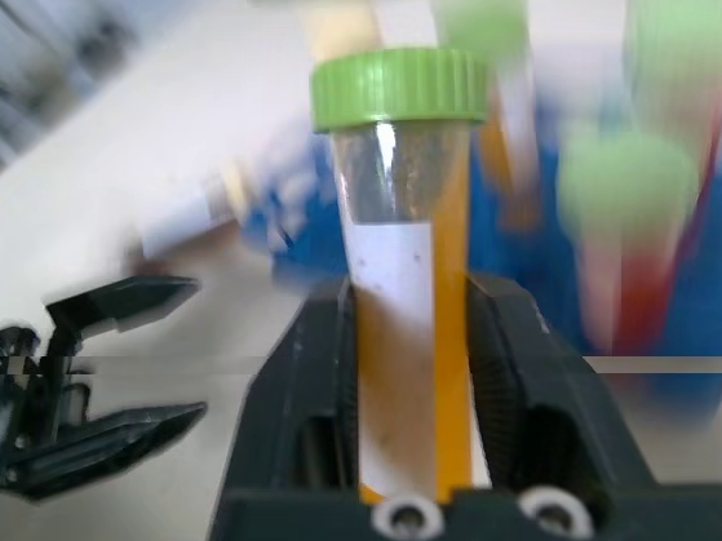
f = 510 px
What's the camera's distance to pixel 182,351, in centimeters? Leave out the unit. 28.3
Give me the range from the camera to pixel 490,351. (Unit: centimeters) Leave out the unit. 7.7
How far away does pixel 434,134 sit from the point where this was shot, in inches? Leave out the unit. 3.2
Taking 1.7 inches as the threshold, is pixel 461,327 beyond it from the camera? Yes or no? Yes.
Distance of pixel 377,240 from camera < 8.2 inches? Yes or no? Yes.
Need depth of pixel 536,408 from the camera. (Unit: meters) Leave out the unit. 0.064
